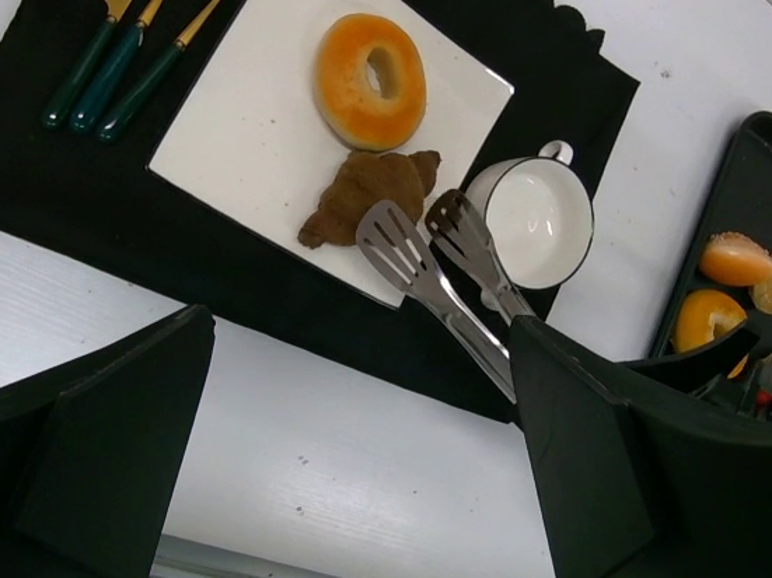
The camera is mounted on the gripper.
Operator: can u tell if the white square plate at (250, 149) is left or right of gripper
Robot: Left.
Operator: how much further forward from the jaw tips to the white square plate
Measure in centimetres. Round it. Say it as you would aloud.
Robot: Twenty-three centimetres.
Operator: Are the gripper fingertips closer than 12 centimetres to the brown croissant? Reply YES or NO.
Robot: NO.
